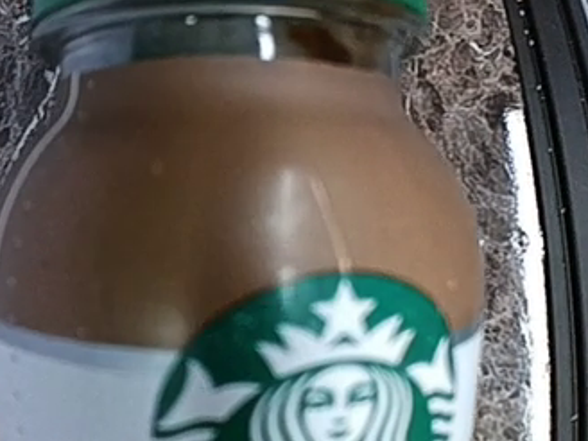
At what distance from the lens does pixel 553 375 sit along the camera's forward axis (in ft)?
1.029

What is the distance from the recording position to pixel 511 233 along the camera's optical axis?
343mm

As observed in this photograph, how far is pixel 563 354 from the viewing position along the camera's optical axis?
1.037ft

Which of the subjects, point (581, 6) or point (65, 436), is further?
point (581, 6)

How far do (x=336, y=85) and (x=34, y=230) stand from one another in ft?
0.108

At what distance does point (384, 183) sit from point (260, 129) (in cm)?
1.3

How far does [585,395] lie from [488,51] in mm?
222

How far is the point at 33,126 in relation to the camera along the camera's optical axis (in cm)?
41.7

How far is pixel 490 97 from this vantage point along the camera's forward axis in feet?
1.225

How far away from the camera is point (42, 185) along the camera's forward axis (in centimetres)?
5.9

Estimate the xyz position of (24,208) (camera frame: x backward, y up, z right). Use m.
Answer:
(-0.059, 0.001, -0.028)

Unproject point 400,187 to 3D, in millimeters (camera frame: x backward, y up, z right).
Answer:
(-58, 3, 10)

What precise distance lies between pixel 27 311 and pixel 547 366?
316 mm

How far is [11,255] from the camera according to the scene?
5.8 centimetres

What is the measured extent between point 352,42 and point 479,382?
294 millimetres

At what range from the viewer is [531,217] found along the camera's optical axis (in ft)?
1.127

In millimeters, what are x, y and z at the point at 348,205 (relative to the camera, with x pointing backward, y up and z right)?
(-55, 1, 5)

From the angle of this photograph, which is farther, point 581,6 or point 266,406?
point 581,6

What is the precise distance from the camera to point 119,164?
0.055 metres
